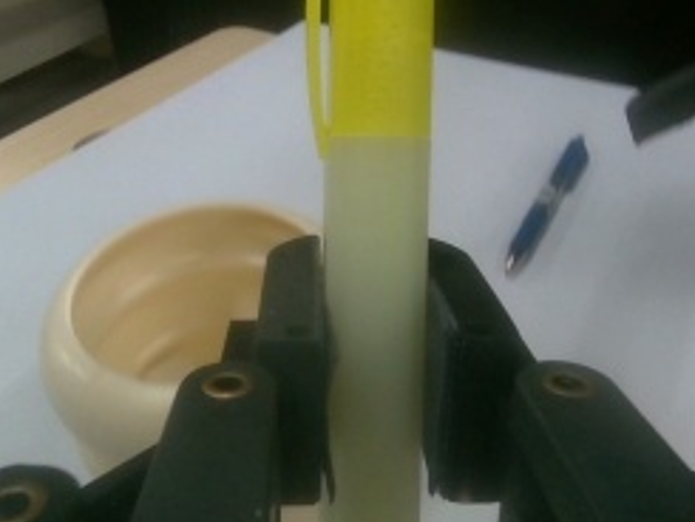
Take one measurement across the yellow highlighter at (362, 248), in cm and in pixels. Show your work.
Real span ≈ 1.5 cm
Opposite edges: (324, 248), (426, 250)
Apparent span = √((426 - 324)² + (250 - 248)²) = 102 px
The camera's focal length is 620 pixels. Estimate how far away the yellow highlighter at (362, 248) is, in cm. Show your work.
Distance = focal length × real span / apparent span = 620 × 1.5 / 102 = 9.1 cm
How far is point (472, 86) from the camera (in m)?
0.49
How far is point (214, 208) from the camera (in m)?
0.22
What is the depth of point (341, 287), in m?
0.09
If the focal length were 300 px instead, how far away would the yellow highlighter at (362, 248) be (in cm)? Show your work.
Distance = focal length × real span / apparent span = 300 × 1.5 / 102 = 4.4 cm
